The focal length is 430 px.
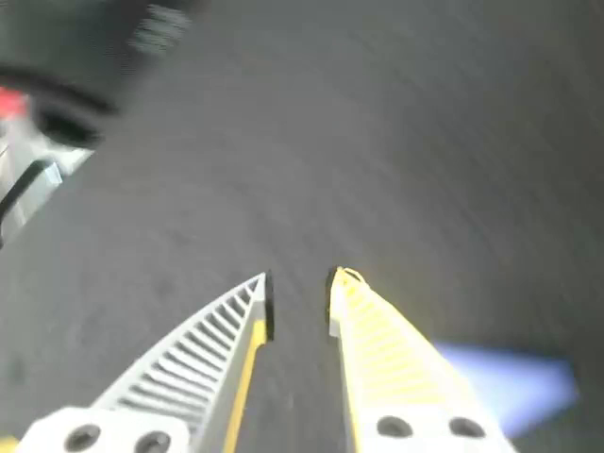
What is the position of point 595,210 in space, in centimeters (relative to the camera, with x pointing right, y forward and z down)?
(10.4, 14.7, -0.4)

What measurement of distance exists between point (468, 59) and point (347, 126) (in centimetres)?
5.5

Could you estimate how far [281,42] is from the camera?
22.0 centimetres

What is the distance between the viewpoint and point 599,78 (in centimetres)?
15.1

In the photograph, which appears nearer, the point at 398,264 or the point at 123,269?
the point at 398,264

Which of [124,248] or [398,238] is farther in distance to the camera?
[124,248]

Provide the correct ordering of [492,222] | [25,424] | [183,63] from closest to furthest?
[492,222]
[183,63]
[25,424]

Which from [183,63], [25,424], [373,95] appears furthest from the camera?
[25,424]

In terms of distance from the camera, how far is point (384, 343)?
99mm

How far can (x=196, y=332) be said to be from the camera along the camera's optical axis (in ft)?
0.325

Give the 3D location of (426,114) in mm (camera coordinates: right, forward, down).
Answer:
(56, 179, -44)

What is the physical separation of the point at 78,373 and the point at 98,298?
47mm

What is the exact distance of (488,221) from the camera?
0.538ft

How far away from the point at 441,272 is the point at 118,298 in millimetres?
183

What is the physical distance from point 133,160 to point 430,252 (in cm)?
17.9

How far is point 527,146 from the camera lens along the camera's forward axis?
15.9cm

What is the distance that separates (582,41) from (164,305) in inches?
8.84

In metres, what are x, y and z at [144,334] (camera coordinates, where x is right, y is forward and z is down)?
(-0.083, 0.244, 0.064)

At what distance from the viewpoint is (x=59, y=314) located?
10.73 inches

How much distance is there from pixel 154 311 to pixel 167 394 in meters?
0.169

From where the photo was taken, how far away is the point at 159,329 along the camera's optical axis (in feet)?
0.786

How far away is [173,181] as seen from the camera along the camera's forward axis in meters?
0.243

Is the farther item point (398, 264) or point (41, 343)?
point (41, 343)
